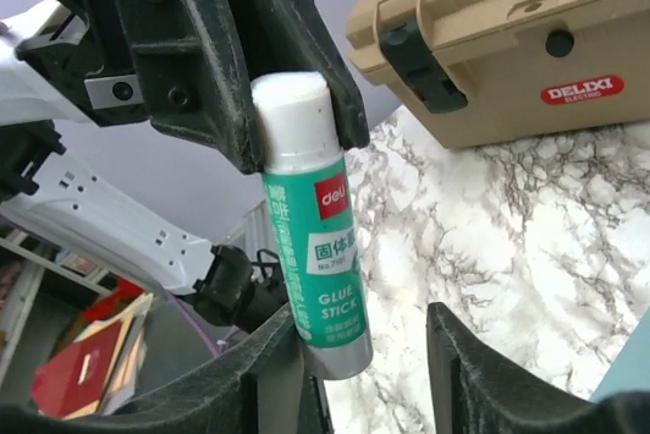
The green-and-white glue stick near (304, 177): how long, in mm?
Looks like 76 millimetres.

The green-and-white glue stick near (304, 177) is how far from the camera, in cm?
It's 9.8 centimetres away.

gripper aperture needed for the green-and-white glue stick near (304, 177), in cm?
Roughly 1.7 centimetres.

